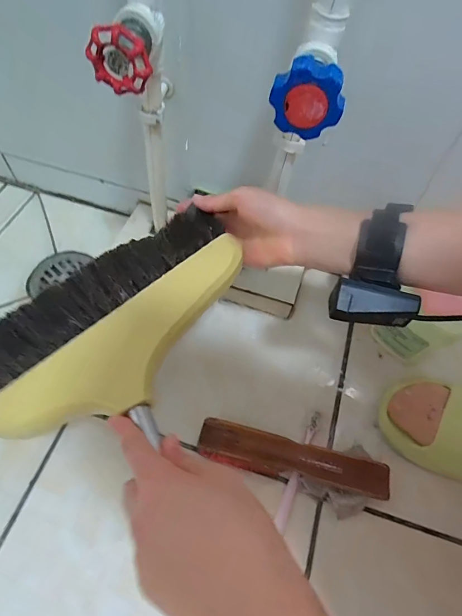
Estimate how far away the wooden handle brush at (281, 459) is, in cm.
41.6
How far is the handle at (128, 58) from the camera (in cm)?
28.6
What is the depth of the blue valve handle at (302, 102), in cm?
27.0
